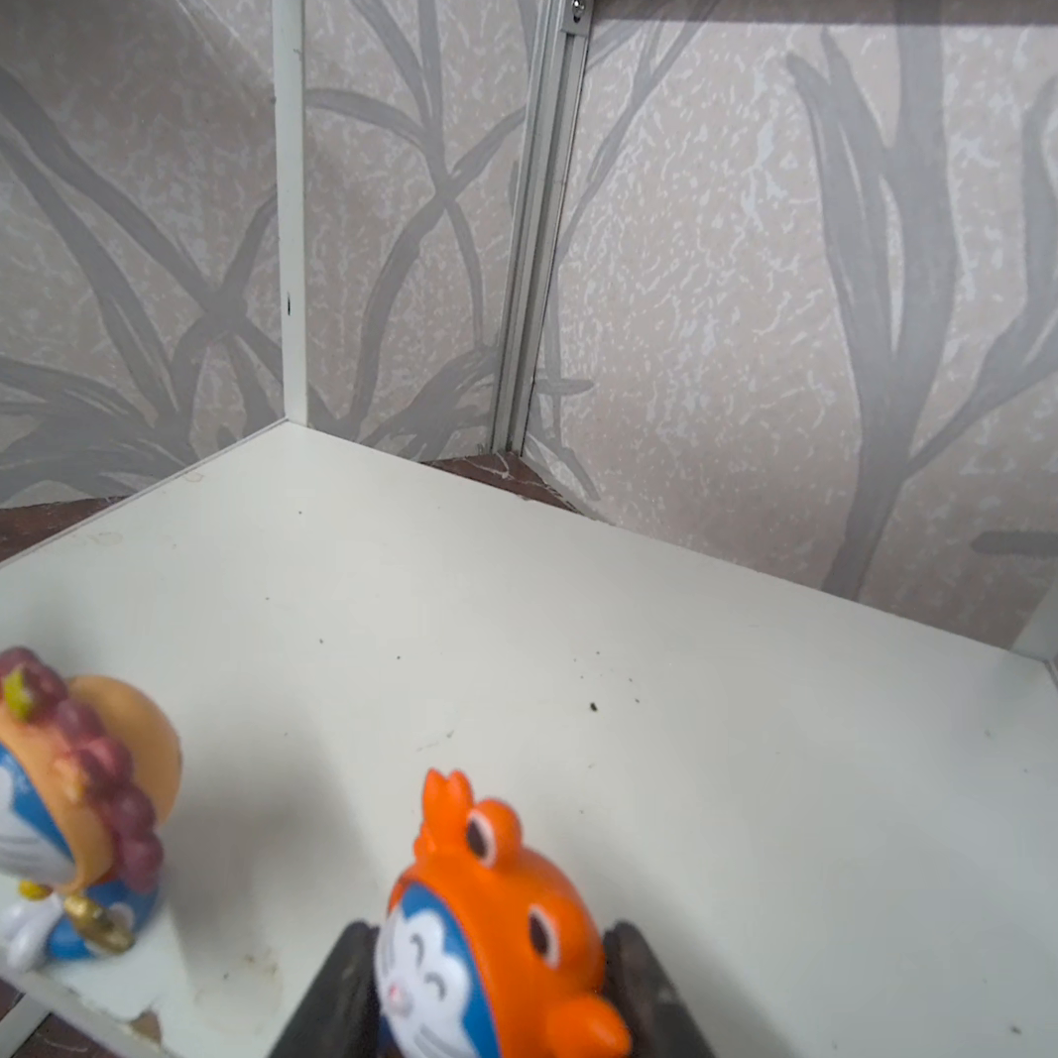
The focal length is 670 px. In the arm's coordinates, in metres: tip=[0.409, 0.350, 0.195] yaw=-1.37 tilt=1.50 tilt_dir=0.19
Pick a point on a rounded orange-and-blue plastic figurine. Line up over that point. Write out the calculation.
Rounded orange-and-blue plastic figurine: at (509, 1037)
Going straight down, the gripper lands at: (473, 952)
Gap right in the image ≈ 0.002 m
Gap up in the image ≈ -0.018 m
Image right, in the arm's axes = (cos(yaw), sin(yaw)) = (cos(-1.37), sin(-1.37)) = (0.199, -0.980)
Image up, in the arm's axes = (-sin(yaw), cos(yaw)) = (0.980, 0.199)
Move = gap right × image right + gap up × image up = 0.002 × (0.199, -0.980) + (-0.018) × (0.980, 0.199) = (-0.017, -0.006) m
New position = tip + move = (0.409, 0.350) + (-0.017, -0.006) = (0.392, 0.344) m
Distance to move = √((-0.017)² + (-0.006)²) = 0.018 m
Lined up already (within 0.02 m)? 0.018 < 0.02, so yes
